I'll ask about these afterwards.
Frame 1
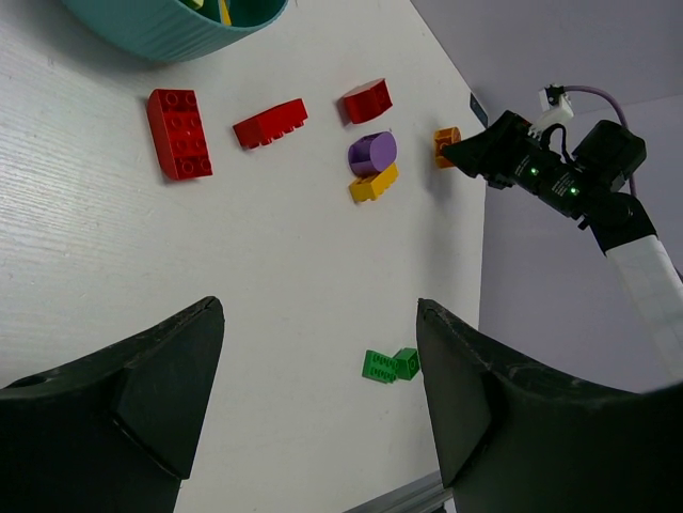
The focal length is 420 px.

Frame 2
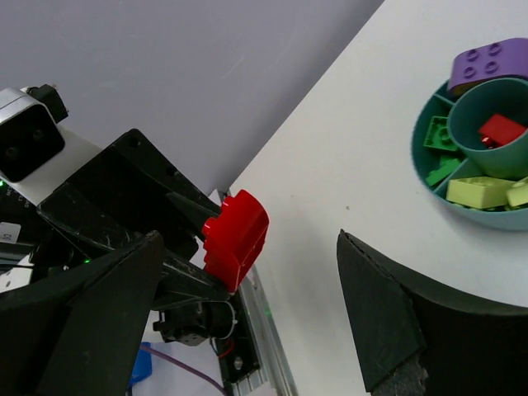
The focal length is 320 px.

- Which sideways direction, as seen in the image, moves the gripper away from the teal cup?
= left
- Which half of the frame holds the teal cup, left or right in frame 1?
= left
